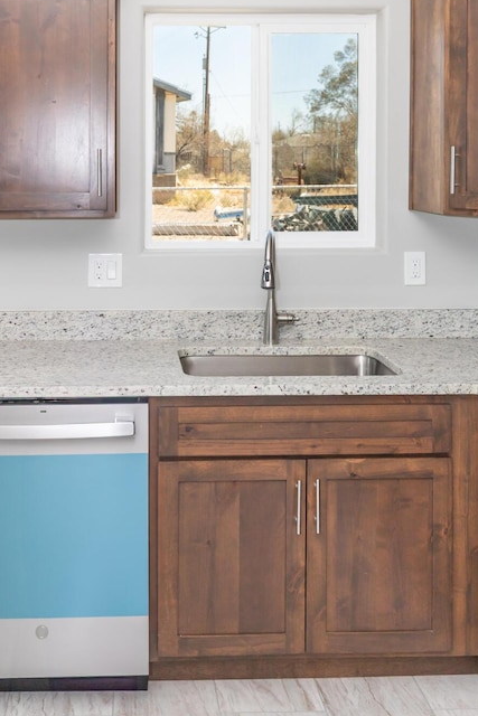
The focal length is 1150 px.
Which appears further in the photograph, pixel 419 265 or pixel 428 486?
pixel 419 265

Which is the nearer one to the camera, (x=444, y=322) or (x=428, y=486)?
(x=428, y=486)

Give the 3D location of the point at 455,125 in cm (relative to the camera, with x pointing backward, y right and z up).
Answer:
(-340, 64, 69)

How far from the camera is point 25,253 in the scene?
378cm

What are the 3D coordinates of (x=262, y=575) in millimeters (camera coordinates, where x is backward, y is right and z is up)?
(-3134, 64, -598)

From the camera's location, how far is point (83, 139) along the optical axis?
3.42 m

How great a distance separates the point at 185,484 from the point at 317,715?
70 cm

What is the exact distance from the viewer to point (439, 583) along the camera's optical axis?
3150 millimetres

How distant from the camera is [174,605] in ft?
10.3

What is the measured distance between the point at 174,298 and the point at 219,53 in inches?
32.8

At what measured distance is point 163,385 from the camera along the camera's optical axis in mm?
3041

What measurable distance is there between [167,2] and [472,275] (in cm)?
134

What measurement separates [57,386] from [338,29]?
5.45 ft

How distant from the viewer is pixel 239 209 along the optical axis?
3.92 m

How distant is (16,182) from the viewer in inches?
135

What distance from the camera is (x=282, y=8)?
3765 millimetres

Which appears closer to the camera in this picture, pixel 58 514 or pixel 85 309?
pixel 58 514

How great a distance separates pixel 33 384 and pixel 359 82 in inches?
64.1

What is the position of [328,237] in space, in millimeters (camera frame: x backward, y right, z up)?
(-3923, 306, 410)

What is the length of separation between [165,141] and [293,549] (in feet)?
4.96

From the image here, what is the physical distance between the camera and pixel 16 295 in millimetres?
3790
